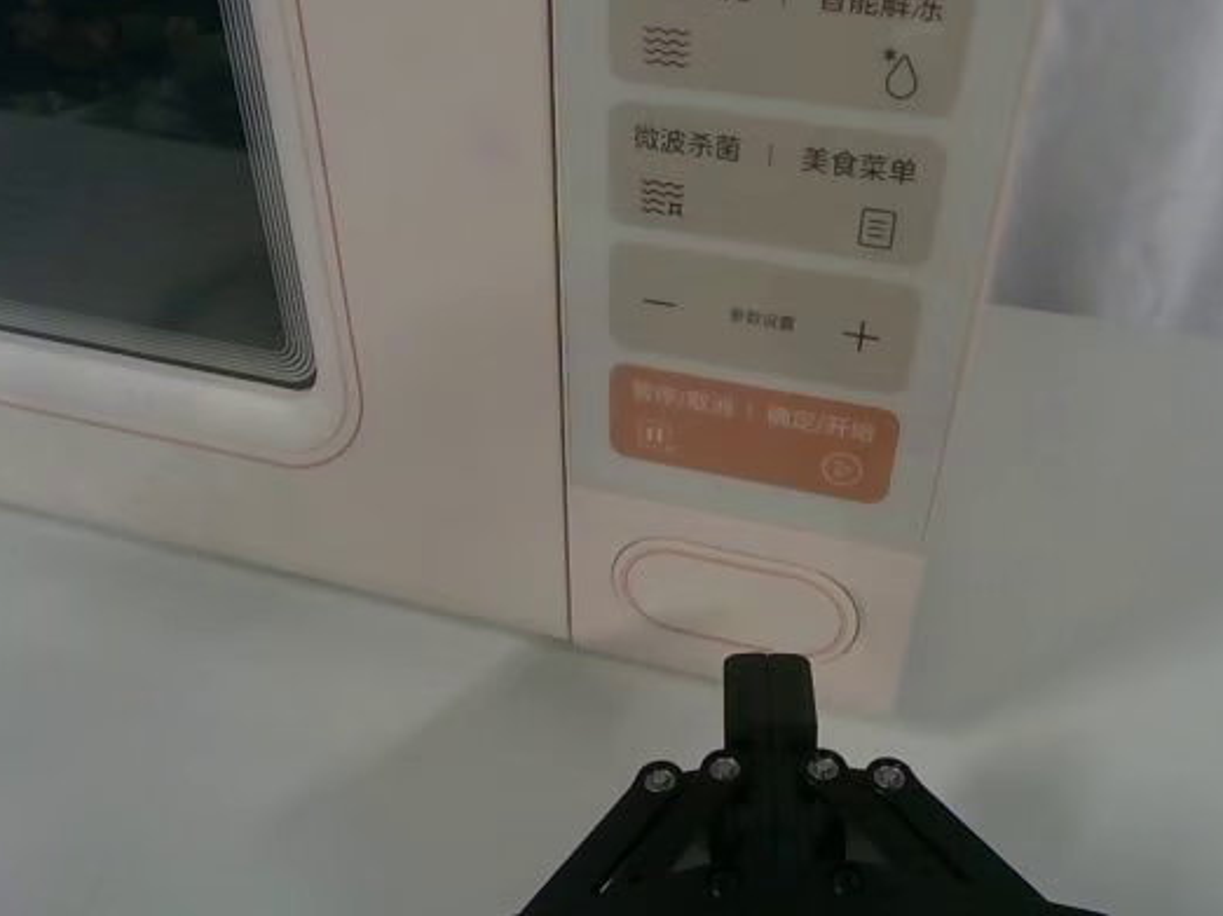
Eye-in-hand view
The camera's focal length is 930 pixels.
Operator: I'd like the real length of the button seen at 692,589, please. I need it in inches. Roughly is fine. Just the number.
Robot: 2
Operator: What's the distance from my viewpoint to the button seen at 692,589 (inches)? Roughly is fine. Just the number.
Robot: 8
